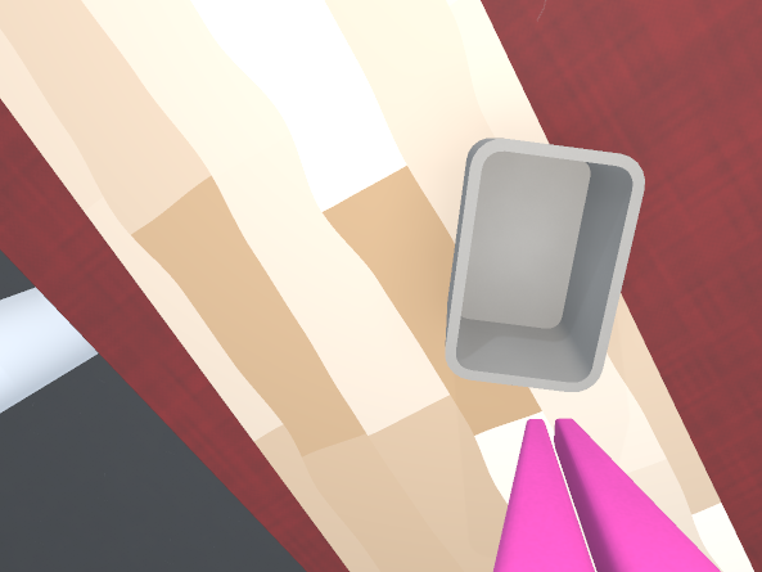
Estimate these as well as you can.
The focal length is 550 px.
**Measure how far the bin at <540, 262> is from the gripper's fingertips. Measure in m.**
Approximately 0.155 meters.

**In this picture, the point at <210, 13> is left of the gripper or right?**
Left.

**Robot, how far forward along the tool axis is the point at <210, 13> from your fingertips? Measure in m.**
Approximately 0.161 meters.

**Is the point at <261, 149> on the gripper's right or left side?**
Left.

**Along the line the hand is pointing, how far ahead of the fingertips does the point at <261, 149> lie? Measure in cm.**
Approximately 16.0 centimeters.

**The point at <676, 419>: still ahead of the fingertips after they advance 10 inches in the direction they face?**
No.

